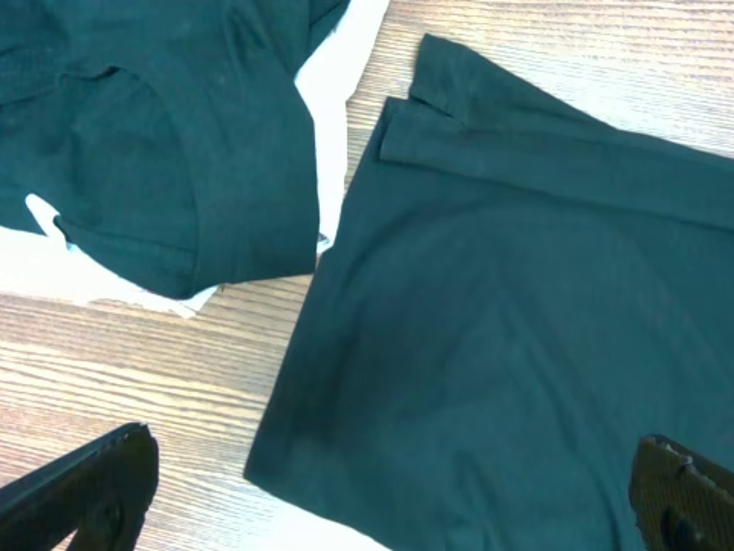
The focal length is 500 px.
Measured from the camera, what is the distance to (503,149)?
363 millimetres

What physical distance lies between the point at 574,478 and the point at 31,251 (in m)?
0.394

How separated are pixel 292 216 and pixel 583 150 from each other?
0.749 ft

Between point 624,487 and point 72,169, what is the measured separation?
41.1 centimetres

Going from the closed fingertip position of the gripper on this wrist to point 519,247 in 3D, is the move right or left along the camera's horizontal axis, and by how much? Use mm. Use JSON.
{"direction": "right", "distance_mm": 109}

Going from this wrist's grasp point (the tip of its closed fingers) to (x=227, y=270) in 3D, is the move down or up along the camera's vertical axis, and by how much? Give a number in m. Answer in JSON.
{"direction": "up", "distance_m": 0.037}

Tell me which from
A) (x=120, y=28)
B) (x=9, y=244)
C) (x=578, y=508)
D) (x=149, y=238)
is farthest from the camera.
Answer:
(x=578, y=508)

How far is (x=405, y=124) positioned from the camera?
37.0 cm

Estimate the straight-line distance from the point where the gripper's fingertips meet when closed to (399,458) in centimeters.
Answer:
29.5

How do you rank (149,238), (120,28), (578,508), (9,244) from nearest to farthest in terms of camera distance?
1. (149,238)
2. (120,28)
3. (9,244)
4. (578,508)

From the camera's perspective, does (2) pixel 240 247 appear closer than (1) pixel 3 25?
Yes

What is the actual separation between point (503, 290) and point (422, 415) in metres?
0.112

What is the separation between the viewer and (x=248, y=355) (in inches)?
15.03

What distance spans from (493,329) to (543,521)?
0.148m

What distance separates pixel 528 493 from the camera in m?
0.362

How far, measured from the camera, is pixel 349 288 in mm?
375

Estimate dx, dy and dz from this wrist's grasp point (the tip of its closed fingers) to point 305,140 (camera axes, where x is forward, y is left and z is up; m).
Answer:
(0.173, 0.038, 0.106)

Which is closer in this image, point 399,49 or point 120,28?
point 120,28

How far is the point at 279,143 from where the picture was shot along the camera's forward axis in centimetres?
26.0

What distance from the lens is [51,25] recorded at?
29.2 centimetres

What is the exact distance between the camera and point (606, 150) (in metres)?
0.358

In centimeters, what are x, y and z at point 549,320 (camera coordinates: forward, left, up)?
(36.3, -13.6, -3.4)

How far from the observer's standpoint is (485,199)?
36.6cm

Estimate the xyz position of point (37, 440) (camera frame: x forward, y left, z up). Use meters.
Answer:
(0.395, 0.253, -0.127)

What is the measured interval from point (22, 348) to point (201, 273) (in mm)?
234

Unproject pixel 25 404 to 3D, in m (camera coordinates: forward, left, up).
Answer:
(0.396, 0.262, -0.099)

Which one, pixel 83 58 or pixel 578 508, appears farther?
pixel 578 508
